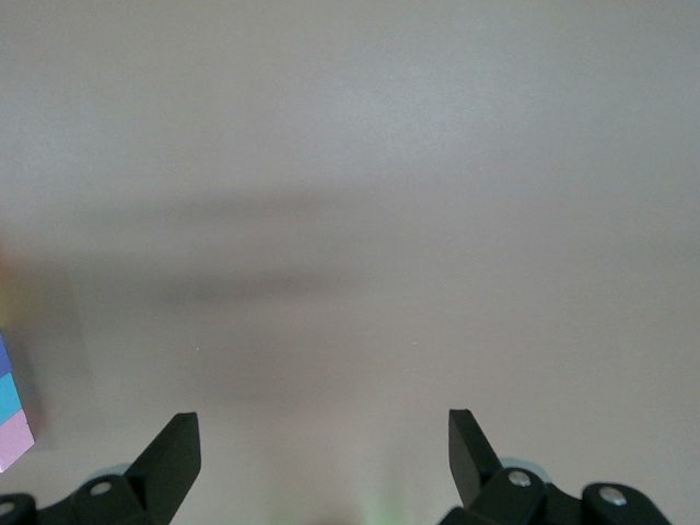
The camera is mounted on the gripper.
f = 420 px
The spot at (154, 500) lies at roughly one hundred seventeen millimetres from the camera.
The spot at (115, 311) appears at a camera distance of five hundred eighty-three millimetres.
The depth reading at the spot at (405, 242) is five hundred sixty-five millimetres.
